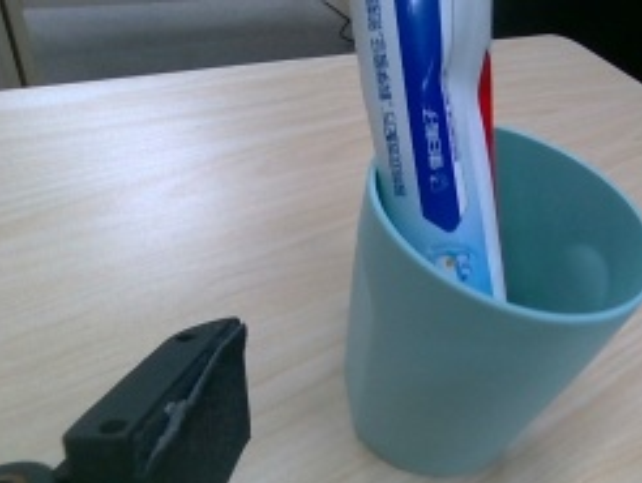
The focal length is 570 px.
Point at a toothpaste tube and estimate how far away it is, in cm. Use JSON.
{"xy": [424, 37], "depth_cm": 13.8}
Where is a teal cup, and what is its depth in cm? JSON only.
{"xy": [460, 358], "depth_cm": 14.9}
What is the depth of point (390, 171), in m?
0.151
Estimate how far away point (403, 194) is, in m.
0.152
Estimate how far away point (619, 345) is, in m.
0.285
